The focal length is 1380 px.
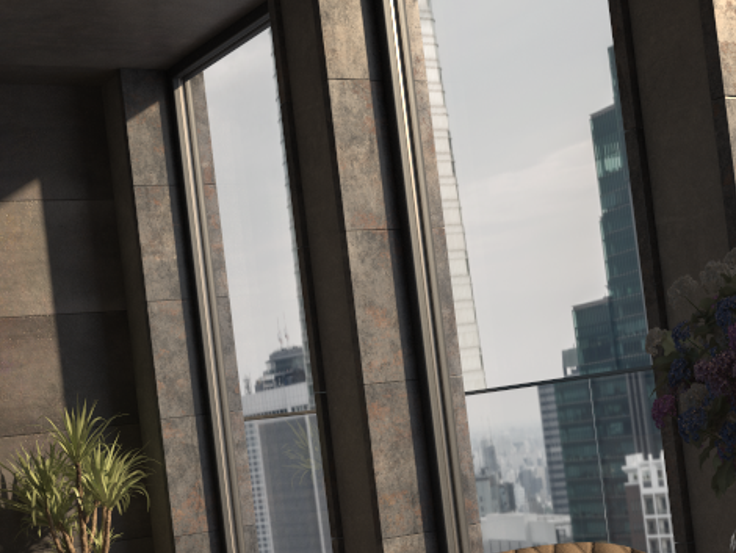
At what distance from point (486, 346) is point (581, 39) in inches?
46.0

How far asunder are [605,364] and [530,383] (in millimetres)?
396

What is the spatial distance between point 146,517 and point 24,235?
160 cm

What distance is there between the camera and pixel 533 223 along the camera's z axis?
4951 millimetres

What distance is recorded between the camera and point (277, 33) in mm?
5783

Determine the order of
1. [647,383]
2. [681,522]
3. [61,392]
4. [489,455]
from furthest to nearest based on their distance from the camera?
[61,392]
[489,455]
[647,383]
[681,522]

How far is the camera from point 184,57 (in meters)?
7.09

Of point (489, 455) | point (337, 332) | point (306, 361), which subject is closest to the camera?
point (489, 455)

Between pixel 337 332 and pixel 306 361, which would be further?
pixel 306 361

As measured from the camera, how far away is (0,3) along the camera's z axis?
592 cm

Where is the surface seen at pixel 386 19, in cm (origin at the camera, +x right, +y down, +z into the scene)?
(7, -101, 560)

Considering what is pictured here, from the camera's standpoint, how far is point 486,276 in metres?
5.18

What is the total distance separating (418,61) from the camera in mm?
5482

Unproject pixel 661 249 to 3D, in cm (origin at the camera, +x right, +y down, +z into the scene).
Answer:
(84, -7, 408)

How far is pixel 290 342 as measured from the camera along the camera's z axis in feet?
21.0

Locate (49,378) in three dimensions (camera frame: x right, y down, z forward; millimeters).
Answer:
(-1632, 518, 6984)

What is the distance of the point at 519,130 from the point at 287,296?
1.77 m

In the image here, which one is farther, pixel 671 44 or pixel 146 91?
pixel 146 91

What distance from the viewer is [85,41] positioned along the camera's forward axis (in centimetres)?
661

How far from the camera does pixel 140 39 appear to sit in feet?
22.0

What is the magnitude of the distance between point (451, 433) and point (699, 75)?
1932 mm

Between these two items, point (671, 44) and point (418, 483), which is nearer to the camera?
point (671, 44)

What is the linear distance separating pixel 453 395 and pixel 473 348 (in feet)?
0.75
